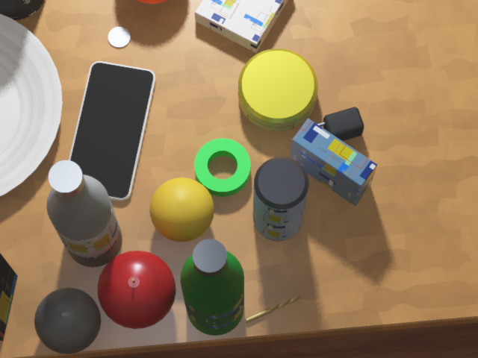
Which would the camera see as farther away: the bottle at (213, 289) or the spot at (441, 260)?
The spot at (441, 260).

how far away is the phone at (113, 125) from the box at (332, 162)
Approx. 0.25 meters.

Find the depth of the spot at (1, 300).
Approx. 1.31 meters.

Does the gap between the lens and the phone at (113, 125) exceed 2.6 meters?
No.

